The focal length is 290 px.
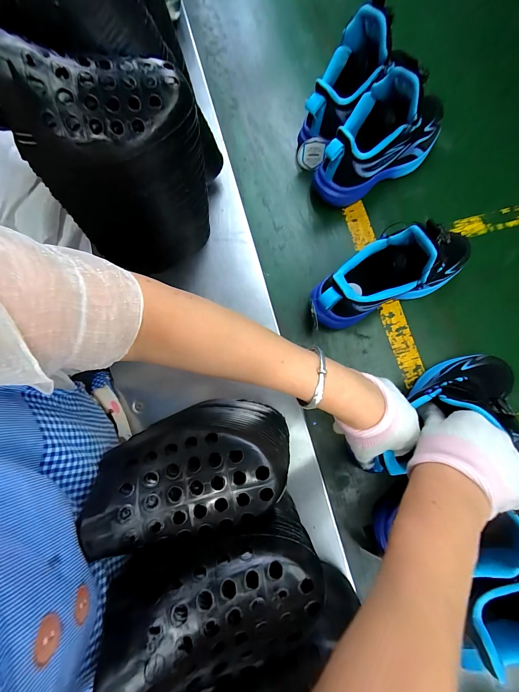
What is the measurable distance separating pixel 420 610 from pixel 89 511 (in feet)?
0.707

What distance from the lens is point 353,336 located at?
0.429 metres

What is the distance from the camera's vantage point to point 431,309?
0.432m

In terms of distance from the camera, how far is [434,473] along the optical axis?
231 millimetres

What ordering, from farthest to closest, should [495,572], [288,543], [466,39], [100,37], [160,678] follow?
[466,39] → [495,572] → [100,37] → [288,543] → [160,678]

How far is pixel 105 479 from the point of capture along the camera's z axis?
222 mm

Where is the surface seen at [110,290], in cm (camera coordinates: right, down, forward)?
(-9.9, -3.7, 19.1)

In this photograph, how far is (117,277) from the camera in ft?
0.645

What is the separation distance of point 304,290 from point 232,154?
277 mm

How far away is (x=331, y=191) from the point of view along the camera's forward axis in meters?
0.429

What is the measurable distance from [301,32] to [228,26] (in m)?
0.136

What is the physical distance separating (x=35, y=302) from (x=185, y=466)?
0.146 m

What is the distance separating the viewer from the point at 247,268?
0.425 metres

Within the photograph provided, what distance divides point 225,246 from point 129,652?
420 millimetres

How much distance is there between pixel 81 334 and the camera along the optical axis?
0.597 ft

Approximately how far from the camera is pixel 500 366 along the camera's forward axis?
0.357 meters

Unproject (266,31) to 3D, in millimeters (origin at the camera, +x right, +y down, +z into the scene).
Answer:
(13, -606, 552)

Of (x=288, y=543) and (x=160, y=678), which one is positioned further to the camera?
(x=288, y=543)

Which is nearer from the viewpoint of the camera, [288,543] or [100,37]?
[288,543]

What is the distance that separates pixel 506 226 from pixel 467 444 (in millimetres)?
395

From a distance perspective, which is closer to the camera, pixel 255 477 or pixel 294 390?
pixel 255 477

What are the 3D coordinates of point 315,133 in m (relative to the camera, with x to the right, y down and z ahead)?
(0.082, -0.314, 0.423)

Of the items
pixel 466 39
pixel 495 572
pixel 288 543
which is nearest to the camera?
pixel 288 543
